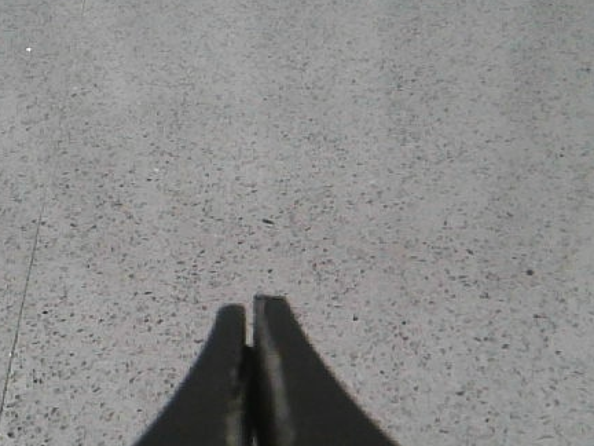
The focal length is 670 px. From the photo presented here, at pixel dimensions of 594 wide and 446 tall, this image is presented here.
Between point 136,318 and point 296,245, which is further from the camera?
point 296,245

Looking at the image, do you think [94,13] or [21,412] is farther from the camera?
[94,13]

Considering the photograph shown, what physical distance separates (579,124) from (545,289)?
5.15 inches

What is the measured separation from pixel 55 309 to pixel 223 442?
0.27 m

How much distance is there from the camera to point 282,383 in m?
0.09

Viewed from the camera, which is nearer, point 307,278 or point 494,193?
point 307,278

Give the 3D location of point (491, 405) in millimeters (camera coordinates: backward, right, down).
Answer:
(-277, 75, 70)

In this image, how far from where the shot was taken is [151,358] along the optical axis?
29.9 centimetres

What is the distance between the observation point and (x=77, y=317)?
31.8 cm

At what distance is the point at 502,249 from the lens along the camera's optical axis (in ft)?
1.09

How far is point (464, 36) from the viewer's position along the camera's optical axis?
480 millimetres

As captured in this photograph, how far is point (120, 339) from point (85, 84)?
0.763 feet

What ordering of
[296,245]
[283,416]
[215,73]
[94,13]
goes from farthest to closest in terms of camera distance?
[94,13]
[215,73]
[296,245]
[283,416]

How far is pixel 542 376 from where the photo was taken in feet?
0.93

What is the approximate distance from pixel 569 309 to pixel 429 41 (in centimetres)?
23.9

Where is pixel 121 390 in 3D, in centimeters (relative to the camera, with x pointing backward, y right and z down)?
(-28.9, -7.5, 7.1)

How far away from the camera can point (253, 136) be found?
16.21 inches

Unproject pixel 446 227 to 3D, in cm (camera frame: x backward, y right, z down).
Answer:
(-34.6, 7.5, 0.2)

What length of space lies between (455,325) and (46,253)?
20.7 centimetres

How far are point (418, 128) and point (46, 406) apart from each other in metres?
0.25

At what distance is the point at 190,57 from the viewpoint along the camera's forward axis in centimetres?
48.8

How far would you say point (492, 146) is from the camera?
39.0 centimetres

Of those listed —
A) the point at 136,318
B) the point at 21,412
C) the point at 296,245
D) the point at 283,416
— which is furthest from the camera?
the point at 296,245
